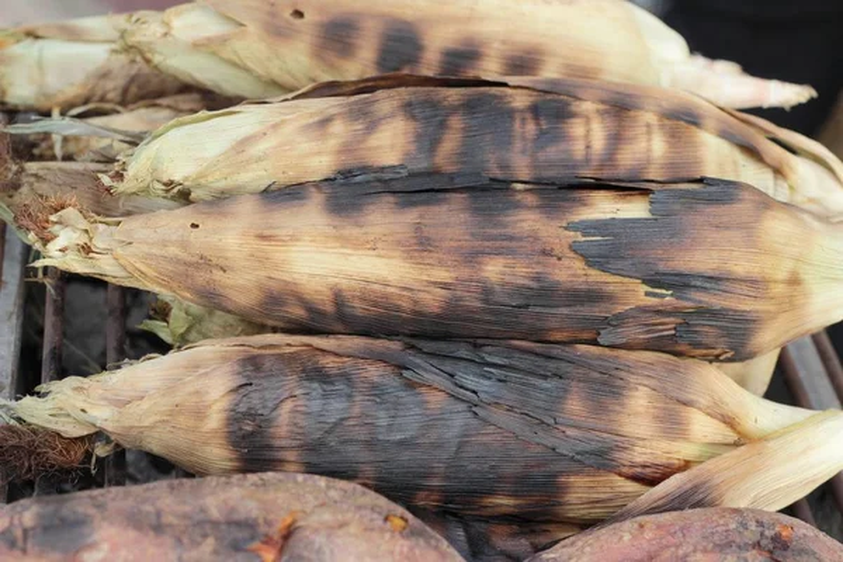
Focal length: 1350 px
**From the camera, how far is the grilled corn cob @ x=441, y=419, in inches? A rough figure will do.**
15 in

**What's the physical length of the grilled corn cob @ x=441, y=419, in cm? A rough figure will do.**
24 cm

